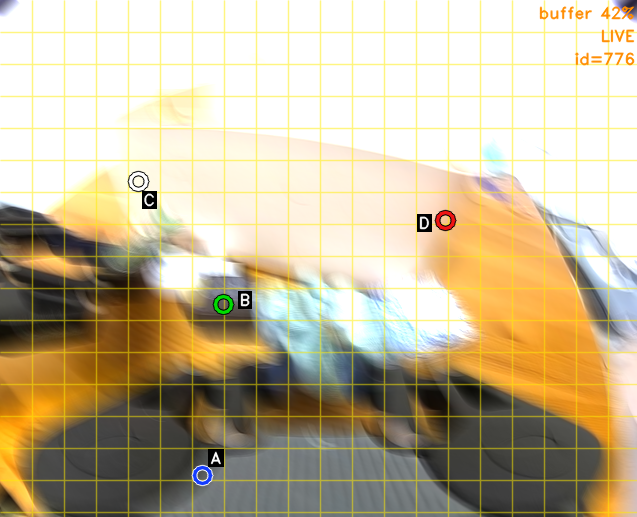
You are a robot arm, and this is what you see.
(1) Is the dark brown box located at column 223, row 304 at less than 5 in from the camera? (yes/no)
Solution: no
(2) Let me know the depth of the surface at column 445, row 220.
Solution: 6 in
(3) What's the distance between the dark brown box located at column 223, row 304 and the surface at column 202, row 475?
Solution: 5 in
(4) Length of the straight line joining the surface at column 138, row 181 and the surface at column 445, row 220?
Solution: 9 in
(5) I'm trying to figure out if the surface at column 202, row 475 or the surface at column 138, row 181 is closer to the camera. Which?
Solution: the surface at column 202, row 475
